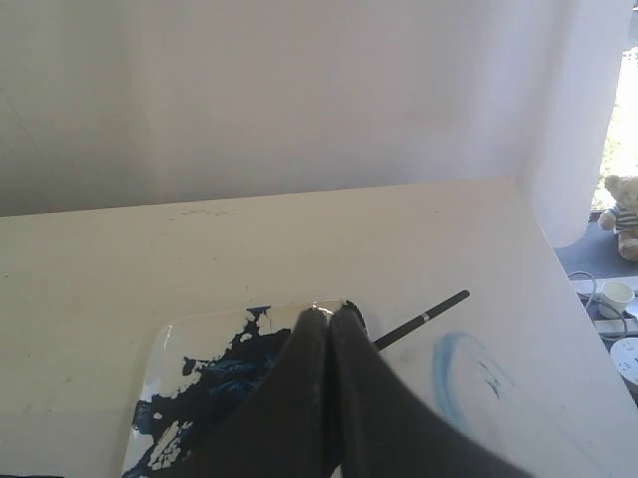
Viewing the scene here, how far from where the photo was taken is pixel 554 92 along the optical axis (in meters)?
0.724

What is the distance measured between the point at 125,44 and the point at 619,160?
1.430 metres

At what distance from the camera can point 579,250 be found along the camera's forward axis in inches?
75.64

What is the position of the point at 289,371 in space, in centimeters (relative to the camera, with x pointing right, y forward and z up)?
(-0.5, 9.1, -2.9)

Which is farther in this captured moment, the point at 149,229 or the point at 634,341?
the point at 634,341

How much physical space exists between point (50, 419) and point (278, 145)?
48.1cm

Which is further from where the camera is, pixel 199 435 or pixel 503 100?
pixel 503 100

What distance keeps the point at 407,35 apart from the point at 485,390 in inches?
18.36

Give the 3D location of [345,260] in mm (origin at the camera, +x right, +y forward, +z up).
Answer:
(35, 635, -56)

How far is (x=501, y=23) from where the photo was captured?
2.188ft

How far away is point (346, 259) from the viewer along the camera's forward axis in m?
0.637

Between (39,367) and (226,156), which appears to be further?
(226,156)

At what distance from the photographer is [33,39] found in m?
0.689

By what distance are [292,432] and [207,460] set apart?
0.041 ft

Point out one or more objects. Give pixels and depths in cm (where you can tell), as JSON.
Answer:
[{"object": "brush handle", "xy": [425, 320], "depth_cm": 50.7}, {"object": "teddy bear", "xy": [624, 214]}, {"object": "plate", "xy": [174, 334], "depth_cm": 56.4}]

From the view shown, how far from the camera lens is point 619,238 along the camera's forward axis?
1893 mm

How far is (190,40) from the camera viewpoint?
0.685 metres

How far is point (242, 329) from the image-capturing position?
558 millimetres
